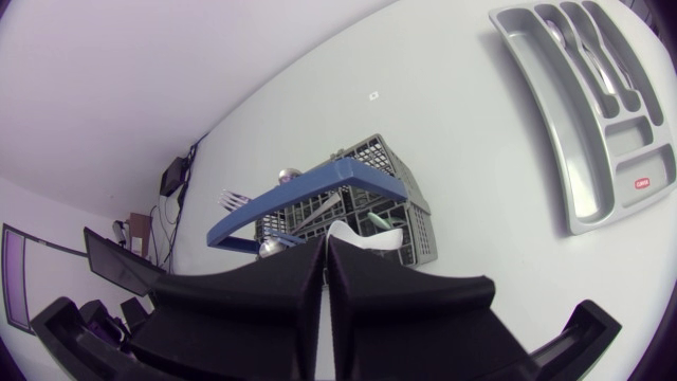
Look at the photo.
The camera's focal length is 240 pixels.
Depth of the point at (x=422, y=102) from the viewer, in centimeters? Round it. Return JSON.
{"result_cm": 37}
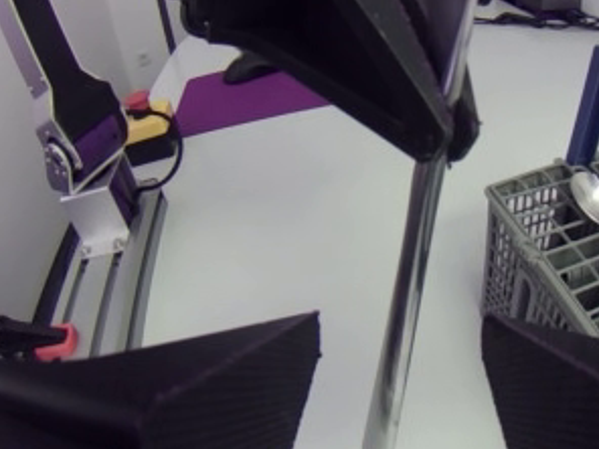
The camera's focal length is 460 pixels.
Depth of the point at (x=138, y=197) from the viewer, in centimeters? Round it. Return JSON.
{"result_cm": 47}
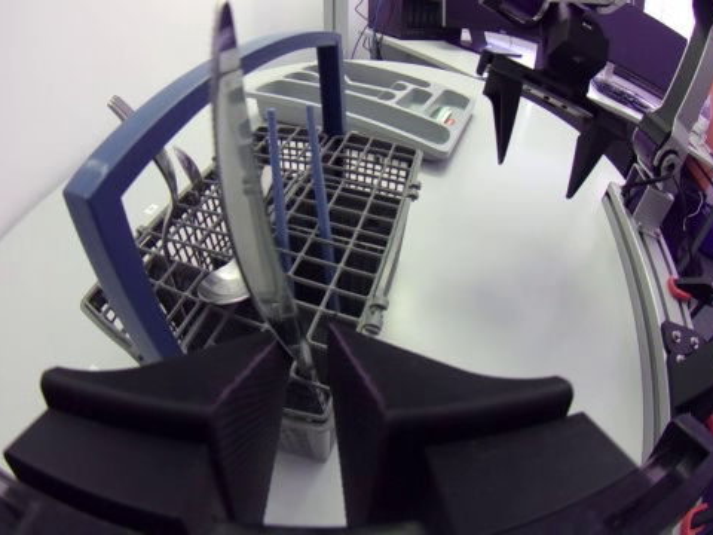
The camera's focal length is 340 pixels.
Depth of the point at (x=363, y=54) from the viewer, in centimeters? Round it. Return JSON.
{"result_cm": 133}
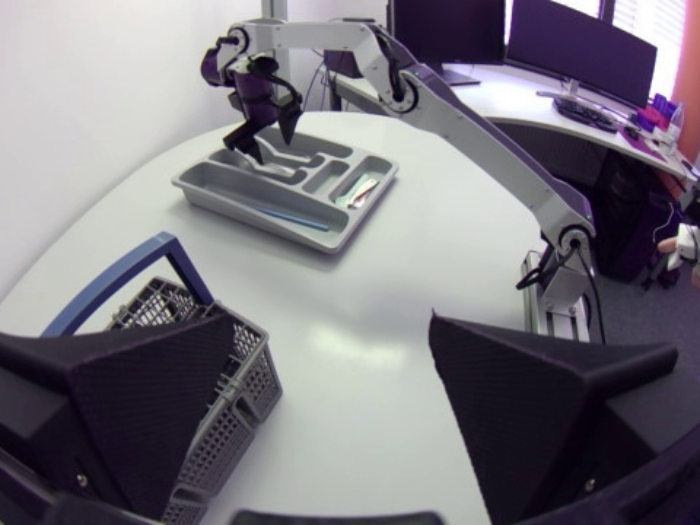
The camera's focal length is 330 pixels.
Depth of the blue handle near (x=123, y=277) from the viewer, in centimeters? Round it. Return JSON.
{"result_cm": 18}
